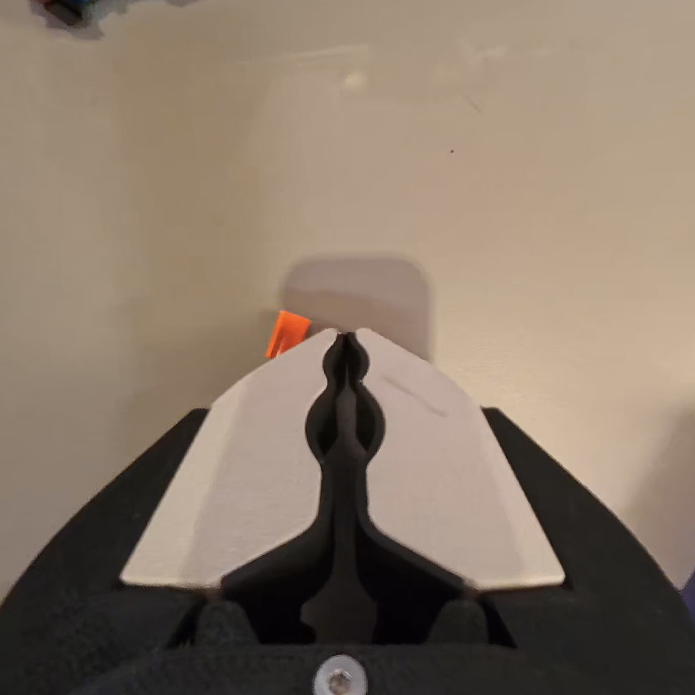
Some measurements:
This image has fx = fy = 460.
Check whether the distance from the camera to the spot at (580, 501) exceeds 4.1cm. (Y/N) Y
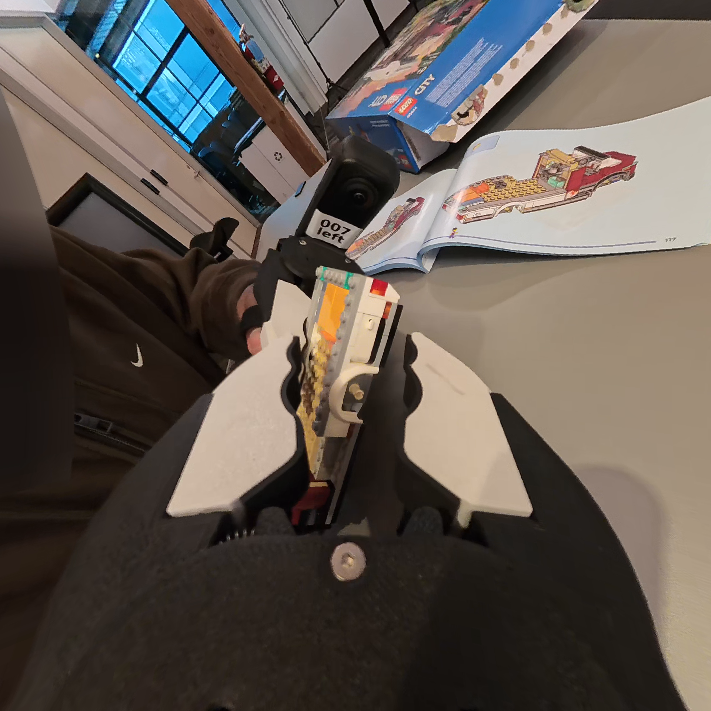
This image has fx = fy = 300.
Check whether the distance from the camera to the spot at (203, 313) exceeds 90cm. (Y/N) N
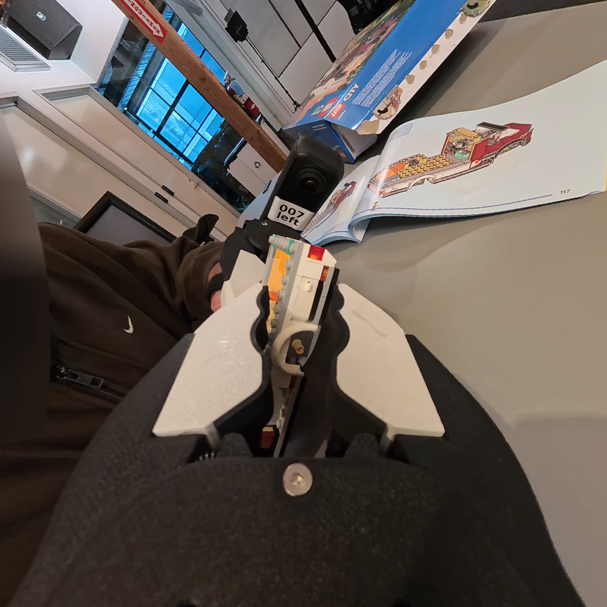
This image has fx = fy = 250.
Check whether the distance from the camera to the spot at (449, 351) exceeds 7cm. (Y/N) Y
